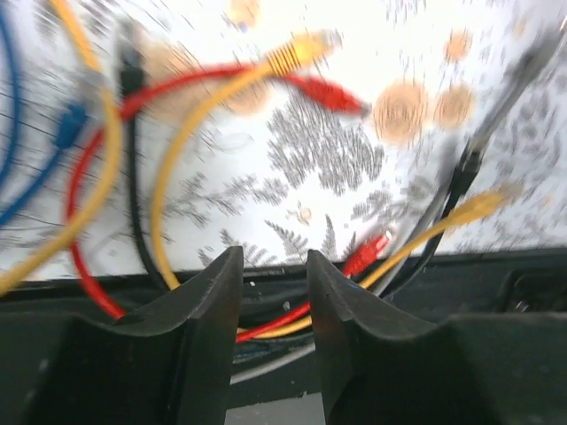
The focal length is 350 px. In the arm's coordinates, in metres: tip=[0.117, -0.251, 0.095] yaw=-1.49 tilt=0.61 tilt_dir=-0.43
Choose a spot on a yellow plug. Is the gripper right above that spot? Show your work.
Yellow plug: at (306, 48)
Going straight down, the gripper lands at: (234, 202)
Error right in the image: about 0.040 m
Error up in the image: about 0.088 m
Image right, in the arm's axes = (cos(yaw), sin(yaw)) = (cos(-1.49), sin(-1.49)) = (0.081, -0.997)
Image up, in the arm's axes = (-sin(yaw), cos(yaw)) = (0.997, 0.081)
Move = error right * image right + error up * image up = 0.040 * (0.081, -0.997) + 0.088 * (0.997, 0.081) = (0.091, -0.033) m
Goal = tip + move = (0.117, -0.251) + (0.091, -0.033) = (0.208, -0.284) m
Length of the move = sqrt(0.091^2 + (-0.033)^2) = 0.097 m
Lined up (within 0.02 m)? 0.097 >= 0.02, so no
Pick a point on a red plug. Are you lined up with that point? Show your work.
Red plug: at (367, 252)
Going straight down, the gripper lands at: (234, 202)
Error right in the image: about 0.095 m
Error up in the image: about -0.046 m
Image right, in the arm's axes = (cos(yaw), sin(yaw)) = (cos(-1.49), sin(-1.49)) = (0.081, -0.997)
Image up, in the arm's axes = (-sin(yaw), cos(yaw)) = (0.997, 0.081)
Move = error right * image right + error up * image up = 0.095 * (0.081, -0.997) + (-0.046) * (0.997, 0.081) = (-0.038, -0.098) m
Goal = tip + move = (0.117, -0.251) + (-0.038, -0.098) = (0.079, -0.349) m
Length of the move = sqrt((-0.038)^2 + (-0.098)^2) = 0.105 m
Lined up (within 0.02 m)? 0.105 >= 0.02, so no
